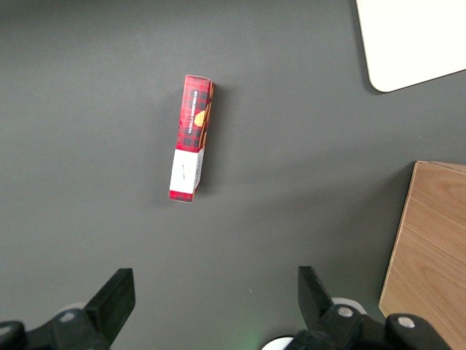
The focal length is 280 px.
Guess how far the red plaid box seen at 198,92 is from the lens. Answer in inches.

17.7 inches

